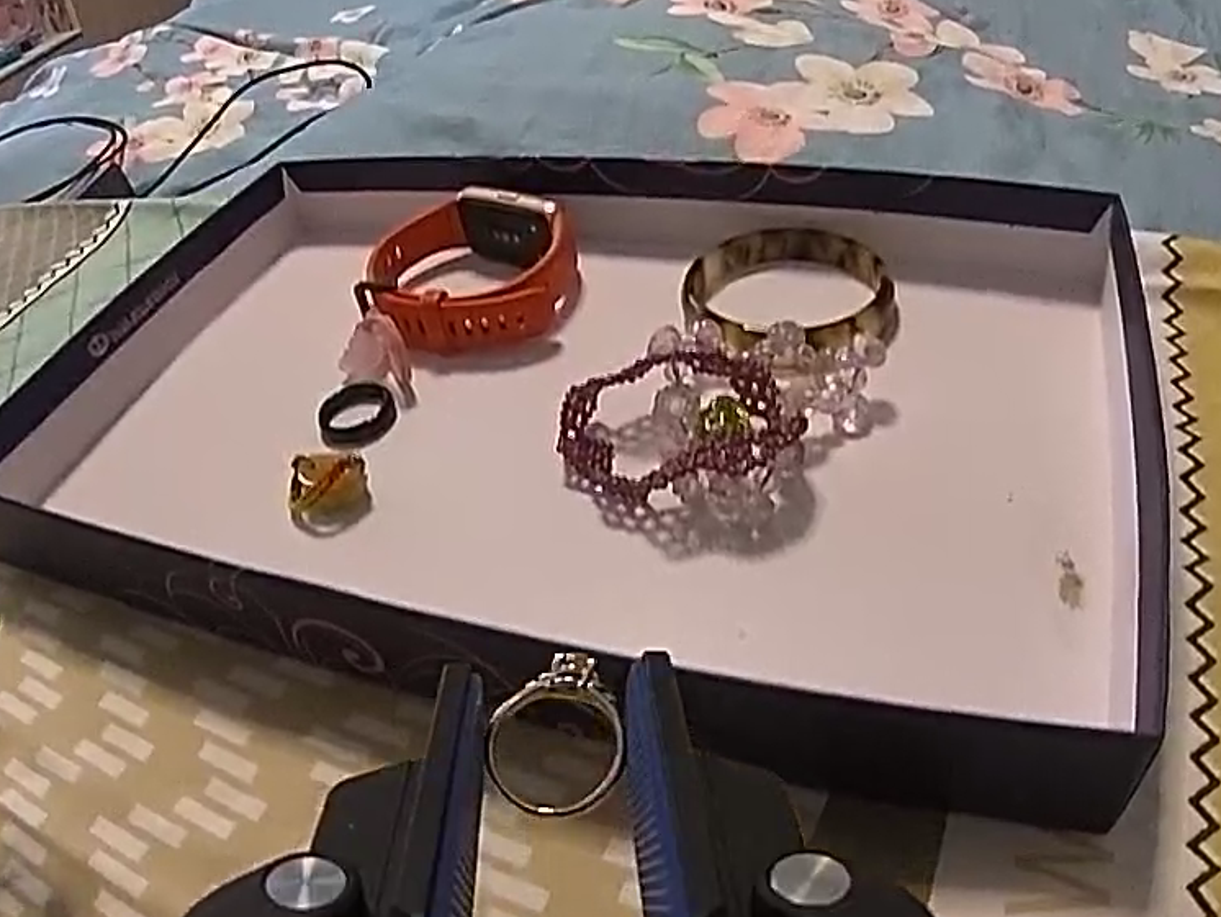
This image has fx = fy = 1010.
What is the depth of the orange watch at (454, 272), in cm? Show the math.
Actual size ≈ 6.7 cm
Edge pixels: (356, 291), (575, 250)
Size in the image = √((575 − 356)² + (291 − 250)²) = 223 px
Distance = focal length × actual size / size in the image = 1010 × 6.7 / 223 = 30.3 cm
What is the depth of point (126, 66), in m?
1.029
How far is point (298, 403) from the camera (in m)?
0.294
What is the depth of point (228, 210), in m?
0.348
